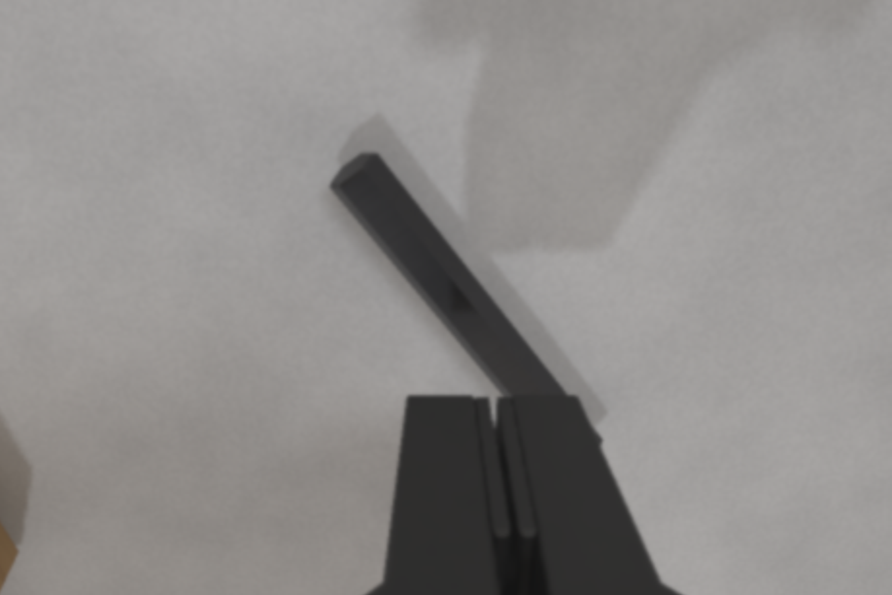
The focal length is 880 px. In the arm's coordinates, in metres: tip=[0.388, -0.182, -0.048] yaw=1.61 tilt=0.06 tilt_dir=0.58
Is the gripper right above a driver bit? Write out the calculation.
Driver bit: pixel (440, 277)
Where the gripper would land: (468, 350)
Gap right in the picture ≈ -0.005 m
Gap up in the picture ≈ 0.013 m
Picture right, in the arm's axes = (cos(yaw), sin(yaw)) = (cos(1.61), sin(1.61)) = (-0.039, 0.999)
Picture up, in the arm's axes = (-sin(yaw), cos(yaw)) = (-0.999, -0.039)
Move = gap right × picture right + gap up × picture up = -0.005 × (-0.039, 0.999) + 0.013 × (-0.999, -0.039) = (-0.013, -0.006) m
Goal = tip + move = (0.388, -0.182) + (-0.013, -0.006) = (0.375, -0.188) m
Distance to move = √((-0.013)² + (-0.006)²) = 0.014 m
Lined up (within 0.02 m)? 0.014 < 0.02, so yes
